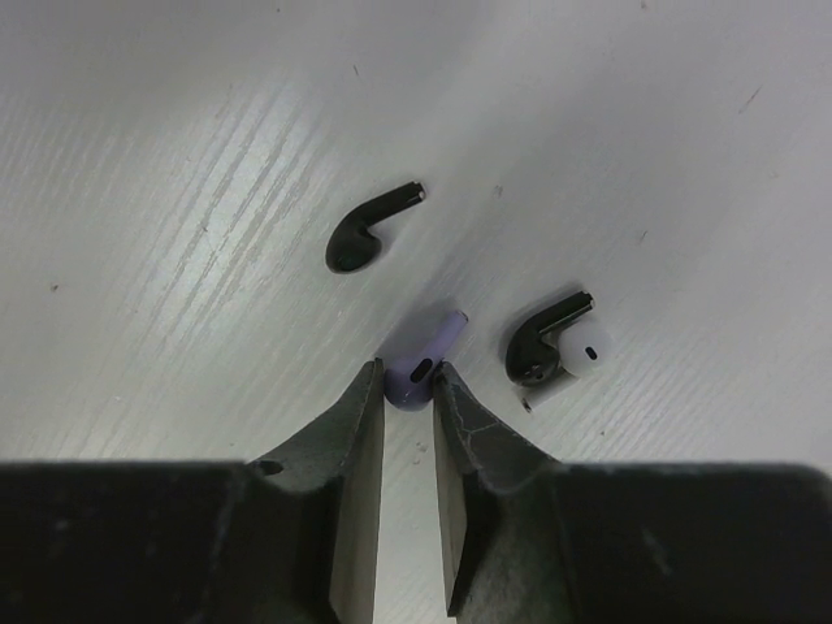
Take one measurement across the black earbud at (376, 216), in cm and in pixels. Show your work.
True size ≈ 3.0 cm
Edge pixels: (332, 271), (403, 184)
Apparent size = √((403 - 332)² + (271 - 184)²) = 112 px
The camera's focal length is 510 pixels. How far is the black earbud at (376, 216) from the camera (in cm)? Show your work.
Depth = focal length × true size / apparent size = 510 × 3.0 / 112 = 13.7 cm
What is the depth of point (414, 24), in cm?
12.6
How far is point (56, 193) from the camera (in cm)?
13.5
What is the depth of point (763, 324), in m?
0.151
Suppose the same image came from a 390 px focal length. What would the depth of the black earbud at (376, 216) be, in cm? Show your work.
Depth = focal length × true size / apparent size = 390 × 3.0 / 112 = 10.4 cm
